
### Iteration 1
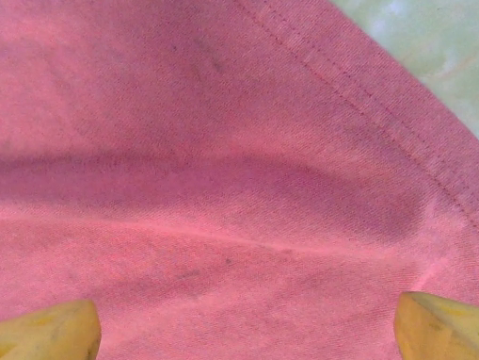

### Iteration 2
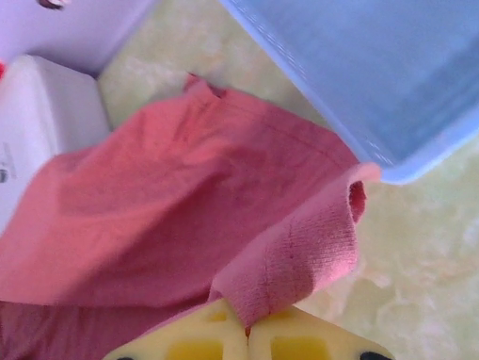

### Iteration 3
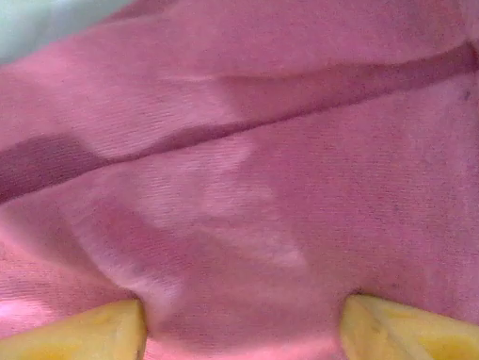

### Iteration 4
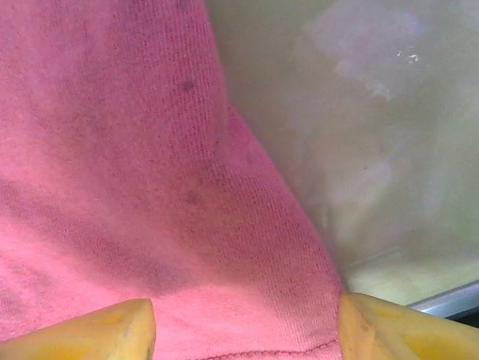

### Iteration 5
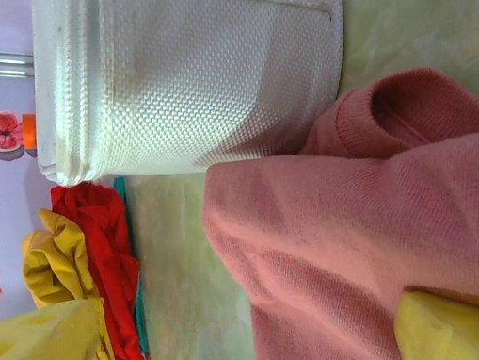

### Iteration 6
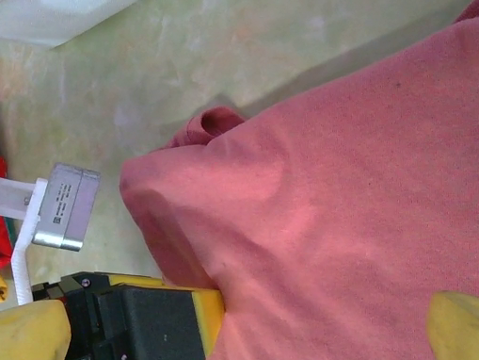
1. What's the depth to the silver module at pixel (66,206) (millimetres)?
178 millimeters.
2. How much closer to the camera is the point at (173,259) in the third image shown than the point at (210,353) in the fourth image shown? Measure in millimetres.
26 millimeters.
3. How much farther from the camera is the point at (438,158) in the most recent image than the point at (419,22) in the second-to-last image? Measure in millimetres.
48 millimeters.
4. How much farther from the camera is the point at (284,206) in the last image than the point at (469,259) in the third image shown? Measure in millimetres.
100 millimeters.
